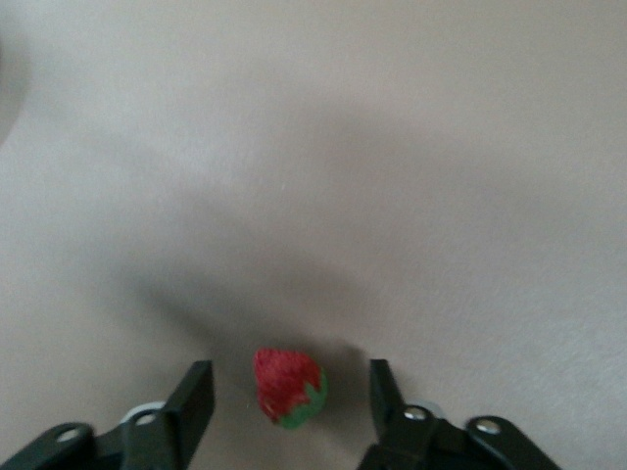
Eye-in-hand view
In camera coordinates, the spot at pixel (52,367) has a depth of 9 inches.
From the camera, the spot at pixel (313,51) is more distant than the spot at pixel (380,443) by 5 inches.
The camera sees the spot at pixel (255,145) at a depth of 9 inches.
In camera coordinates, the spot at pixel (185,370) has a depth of 8 inches.
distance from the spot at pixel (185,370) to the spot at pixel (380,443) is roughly 5 inches
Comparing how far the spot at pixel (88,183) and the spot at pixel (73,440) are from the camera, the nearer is the spot at pixel (73,440).
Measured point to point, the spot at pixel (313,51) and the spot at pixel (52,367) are 10 inches apart.
